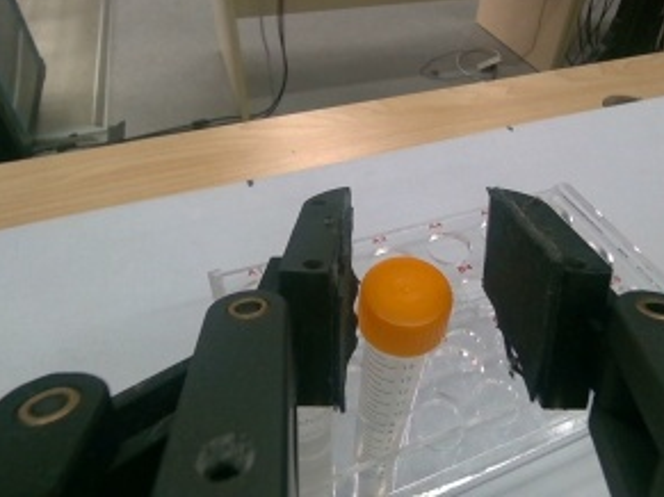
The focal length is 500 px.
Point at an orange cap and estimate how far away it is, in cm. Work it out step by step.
Pixel: (405, 288)
Endpoints: (391, 354), (416, 259)
Size in the image = sqrt((416 - 391)^2 + (354 - 259)^2) = 98 px
Physical size: about 2.1 cm
Depth = focal length * physical size / size in the image = 500 * 2.1 / 98 = 10.7 cm
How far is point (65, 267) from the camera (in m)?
0.27
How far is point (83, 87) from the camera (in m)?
1.72
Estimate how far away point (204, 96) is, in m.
1.71
